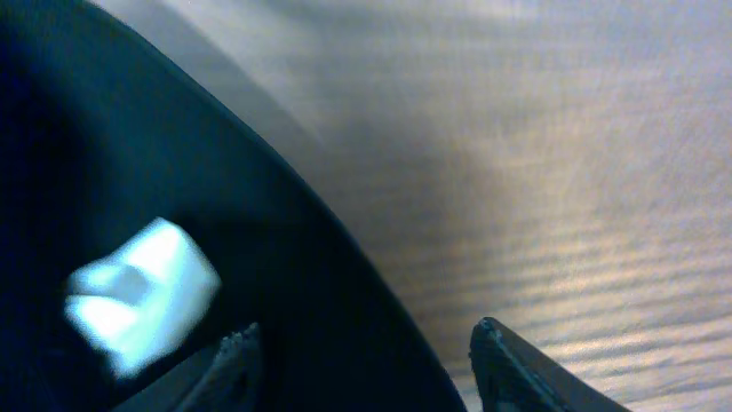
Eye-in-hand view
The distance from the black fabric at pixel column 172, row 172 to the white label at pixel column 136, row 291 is 0.042 m.
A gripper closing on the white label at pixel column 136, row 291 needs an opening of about 0.045 m.
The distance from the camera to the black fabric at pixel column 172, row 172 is 0.128 m.
